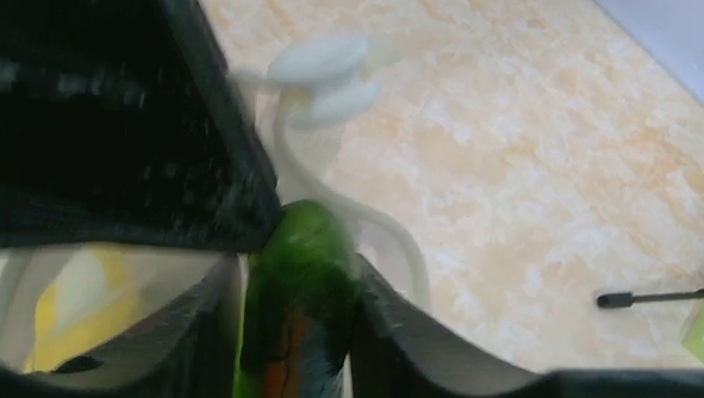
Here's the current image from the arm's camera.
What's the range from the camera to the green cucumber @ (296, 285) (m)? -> 0.096 metres
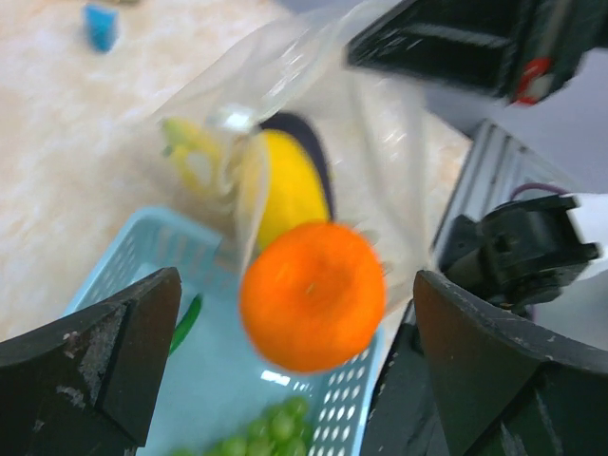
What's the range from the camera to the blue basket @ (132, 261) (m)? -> 0.324 metres
